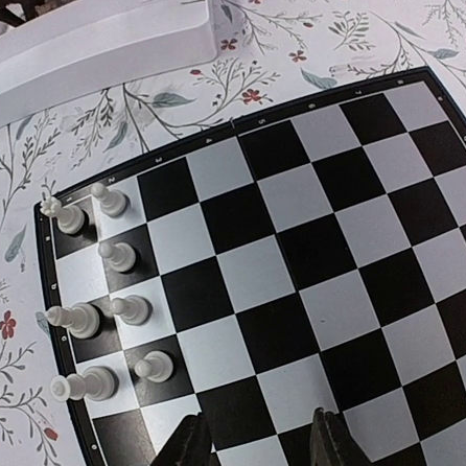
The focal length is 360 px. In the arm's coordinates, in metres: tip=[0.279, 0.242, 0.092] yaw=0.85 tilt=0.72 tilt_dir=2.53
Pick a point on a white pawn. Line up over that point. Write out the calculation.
White pawn: at (113, 201)
Spot straight below the gripper: (271, 395)
Offset right in the image ≈ -0.085 m
Offset up in the image ≈ 0.103 m
Image right, in the arm's axes = (cos(yaw), sin(yaw)) = (cos(0.85), sin(0.85)) = (0.660, 0.751)
Image up, in the arm's axes = (-sin(yaw), cos(yaw)) = (-0.751, 0.660)
Move = offset right × image right + offset up × image up = -0.085 × (0.660, 0.751) + 0.103 × (-0.751, 0.660) = (-0.133, 0.004) m
New position = tip + move = (0.279, 0.242) + (-0.133, 0.004) = (0.146, 0.246) m
Length of the move = √((-0.133)² + 0.004²) = 0.133 m
Lined up to begin with (within 0.02 m)? 0.133 ≥ 0.02, so no
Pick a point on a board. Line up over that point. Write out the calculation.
Board: at (339, 259)
Spot straight below the gripper: (271, 395)
Offset right in the image ≈ 0.035 m
Offset up in the image ≈ 0.066 m
Image right, in the arm's axes = (cos(yaw), sin(yaw)) = (cos(0.85), sin(0.85)) = (0.660, 0.751)
Image up, in the arm's axes = (-sin(yaw), cos(yaw)) = (-0.751, 0.660)
Move = offset right × image right + offset up × image up = 0.035 × (0.660, 0.751) + 0.066 × (-0.751, 0.660) = (-0.026, 0.070) m
New position = tip + move = (0.279, 0.242) + (-0.026, 0.070) = (0.253, 0.312) m
Length of the move = √((-0.026)² + 0.070²) = 0.075 m
Lined up to begin with (within 0.02 m)? 0.075 ≥ 0.02, so no
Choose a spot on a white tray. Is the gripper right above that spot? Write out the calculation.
White tray: at (95, 44)
Spot straight below the gripper: (271, 395)
Offset right in the image ≈ -0.146 m
Offset up in the image ≈ 0.272 m
Image right, in the arm's axes = (cos(yaw), sin(yaw)) = (cos(0.85), sin(0.85)) = (0.660, 0.751)
Image up, in the arm's axes = (-sin(yaw), cos(yaw)) = (-0.751, 0.660)
Move = offset right × image right + offset up × image up = -0.146 × (0.660, 0.751) + 0.272 × (-0.751, 0.660) = (-0.301, 0.070) m
New position = tip + move = (0.279, 0.242) + (-0.301, 0.070) = (-0.022, 0.312) m
Length of the move = √((-0.301)² + 0.070²) = 0.309 m
Lined up (within 0.02 m)? 0.309 ≥ 0.02, so no
